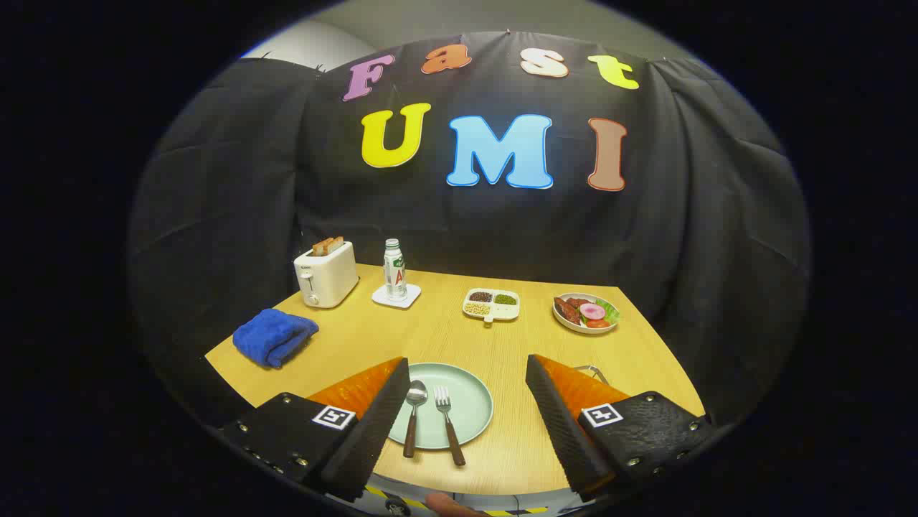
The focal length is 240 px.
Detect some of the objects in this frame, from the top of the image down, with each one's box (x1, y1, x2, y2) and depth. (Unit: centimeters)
- yellow letter U: [361, 103, 431, 168]; 79.8 cm
- blue letter M: [447, 114, 553, 189]; 66.6 cm
- white bottle: [384, 238, 407, 301]; 64.4 cm
- white toaster: [293, 241, 359, 308]; 57.6 cm
- white square coaster: [372, 284, 421, 308]; 69.1 cm
- divided food tray: [461, 288, 520, 323]; 62.9 cm
- plate of food: [552, 293, 620, 335]; 58.2 cm
- light green plate: [389, 363, 493, 450]; 31.6 cm
- spoon: [403, 380, 427, 458]; 33.9 cm
- fork: [434, 386, 465, 466]; 35.2 cm

